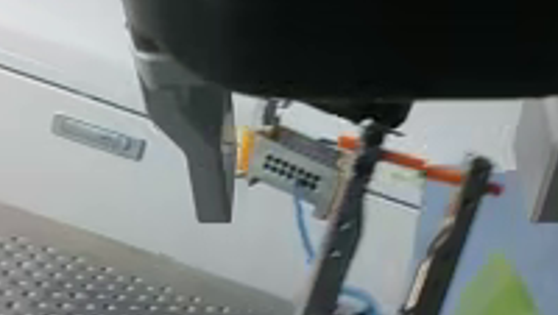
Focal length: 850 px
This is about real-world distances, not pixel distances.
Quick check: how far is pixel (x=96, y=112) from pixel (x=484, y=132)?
Approximately 54.8cm.
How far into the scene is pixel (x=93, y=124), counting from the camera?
Approximately 106.8cm.
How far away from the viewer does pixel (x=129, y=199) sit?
Approximately 107.4cm.
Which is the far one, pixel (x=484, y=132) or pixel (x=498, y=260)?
Pixel (x=484, y=132).
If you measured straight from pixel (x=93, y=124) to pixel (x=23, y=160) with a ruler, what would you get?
Approximately 10.2cm.
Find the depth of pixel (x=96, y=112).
Approximately 106.5cm.
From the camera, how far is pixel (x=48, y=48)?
Approximately 122.1cm.
